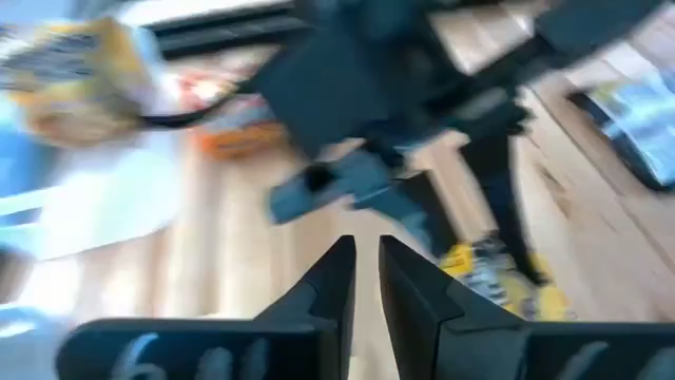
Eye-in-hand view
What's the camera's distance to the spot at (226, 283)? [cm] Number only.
25
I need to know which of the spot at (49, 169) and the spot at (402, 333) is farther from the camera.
spot at (49, 169)
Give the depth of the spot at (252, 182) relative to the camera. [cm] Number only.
31
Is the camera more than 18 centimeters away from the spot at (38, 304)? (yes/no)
Yes.
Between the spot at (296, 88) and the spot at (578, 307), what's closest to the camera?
spot at (296, 88)
